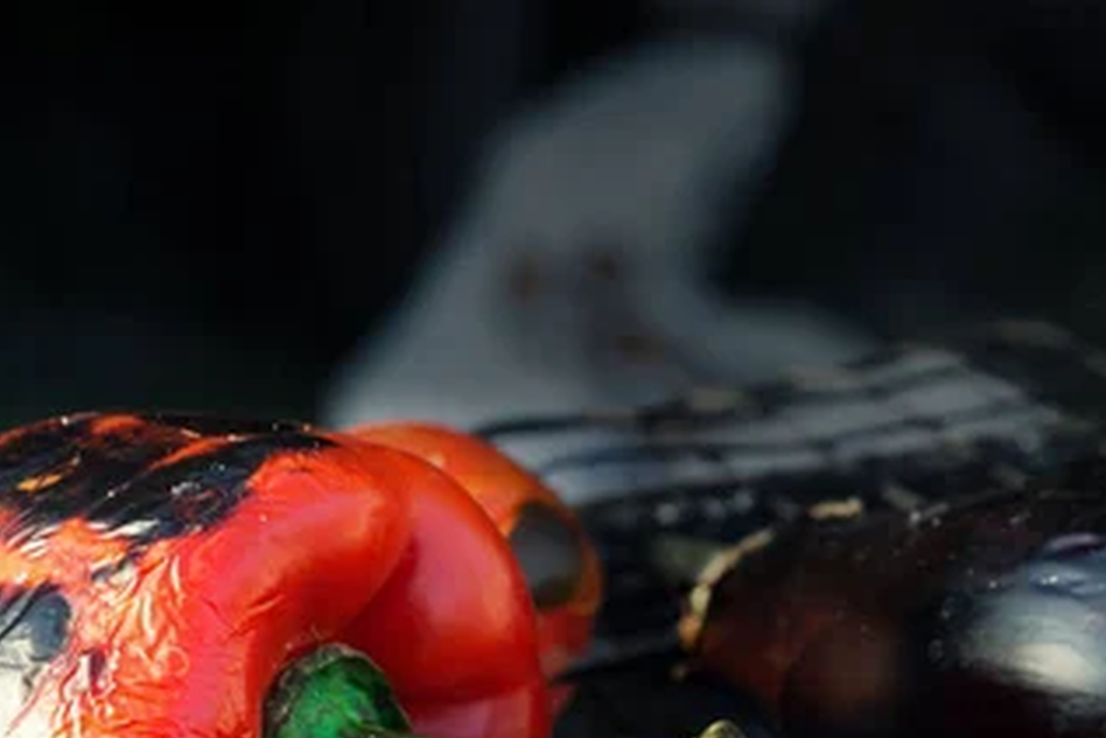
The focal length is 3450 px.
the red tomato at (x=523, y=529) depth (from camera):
57 centimetres
